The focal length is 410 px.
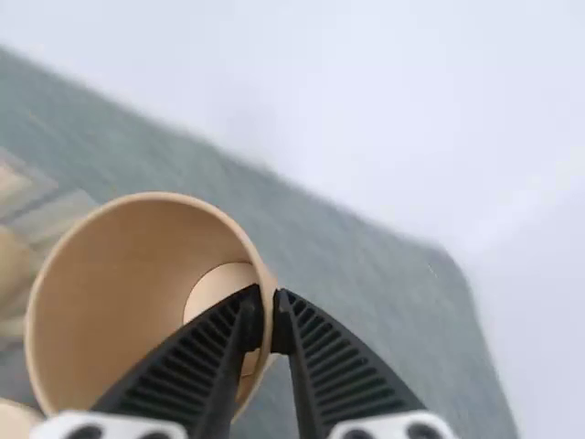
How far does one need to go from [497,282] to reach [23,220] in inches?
20.90

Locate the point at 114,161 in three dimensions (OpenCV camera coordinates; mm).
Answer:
(-152, -50, 367)

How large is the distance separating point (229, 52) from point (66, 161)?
17.4 centimetres

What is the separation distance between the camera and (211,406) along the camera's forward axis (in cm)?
8.4

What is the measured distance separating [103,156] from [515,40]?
0.39 metres

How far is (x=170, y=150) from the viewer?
1.348 ft

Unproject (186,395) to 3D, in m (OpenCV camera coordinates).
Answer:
(-0.020, 0.036, 0.084)

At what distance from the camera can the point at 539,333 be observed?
0.48 m

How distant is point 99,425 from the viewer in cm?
7.1

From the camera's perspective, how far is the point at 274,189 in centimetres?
45.5

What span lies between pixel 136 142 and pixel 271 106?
0.14 meters

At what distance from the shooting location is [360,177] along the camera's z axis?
1.672 ft

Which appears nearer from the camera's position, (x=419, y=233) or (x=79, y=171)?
(x=79, y=171)

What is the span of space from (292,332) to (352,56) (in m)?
0.34

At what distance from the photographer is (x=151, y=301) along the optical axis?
7.40 inches

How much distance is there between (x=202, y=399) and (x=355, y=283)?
36.0 cm

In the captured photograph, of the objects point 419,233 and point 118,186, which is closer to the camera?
point 118,186

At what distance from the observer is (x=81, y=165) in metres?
0.35

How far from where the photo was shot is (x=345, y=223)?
0.49 metres

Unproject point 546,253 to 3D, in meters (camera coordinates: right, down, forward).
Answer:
(0.310, 0.043, 0.501)
